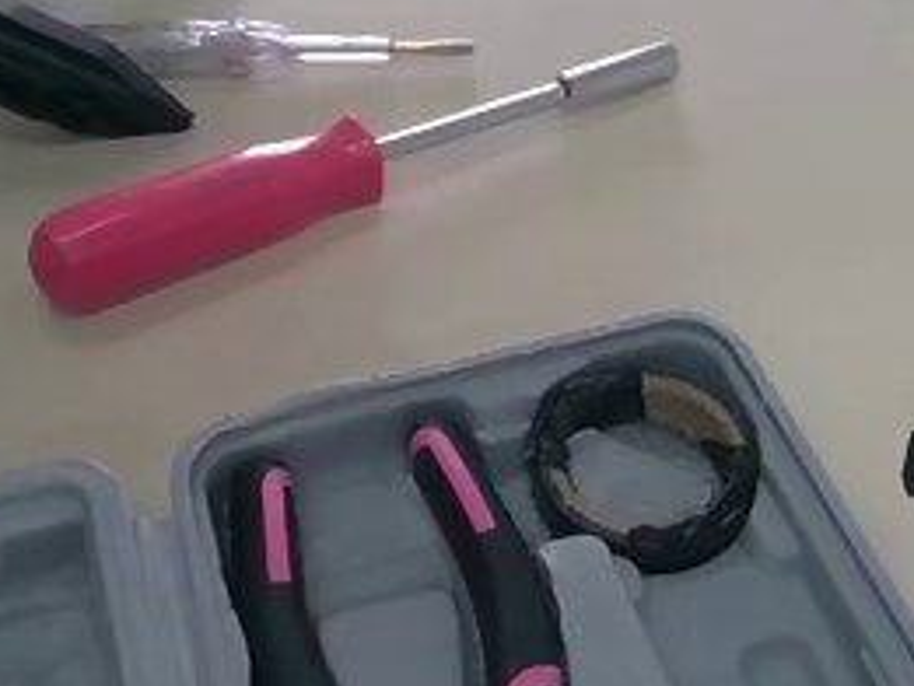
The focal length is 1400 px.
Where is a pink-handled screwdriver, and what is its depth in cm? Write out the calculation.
Pixel: (120, 243)
Edge pixels: (339, 120), (370, 202)
Apparent size = √((370 − 339)² + (202 − 120)²) = 88 px
Actual size ≈ 2.2 cm
Distance from the camera = focal length × actual size / apparent size = 1400 × 2.2 / 88 = 35.0 cm
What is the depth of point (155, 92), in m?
0.36
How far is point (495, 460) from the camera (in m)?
0.28
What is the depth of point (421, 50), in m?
0.38
